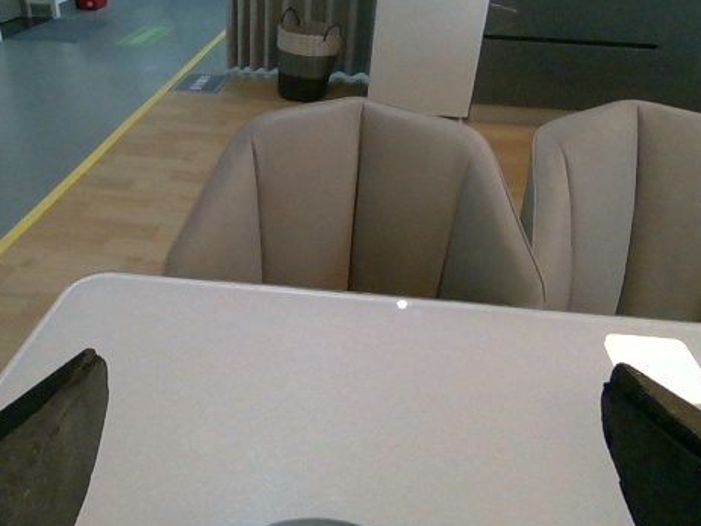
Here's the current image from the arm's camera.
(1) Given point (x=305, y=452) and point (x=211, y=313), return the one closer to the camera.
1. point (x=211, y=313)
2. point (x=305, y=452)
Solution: 2
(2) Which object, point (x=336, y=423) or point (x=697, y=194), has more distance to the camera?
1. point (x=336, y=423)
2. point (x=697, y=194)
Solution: 2
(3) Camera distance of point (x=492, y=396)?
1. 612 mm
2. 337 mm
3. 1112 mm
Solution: 1
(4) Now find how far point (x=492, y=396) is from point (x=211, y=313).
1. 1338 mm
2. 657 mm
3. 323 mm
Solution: 3
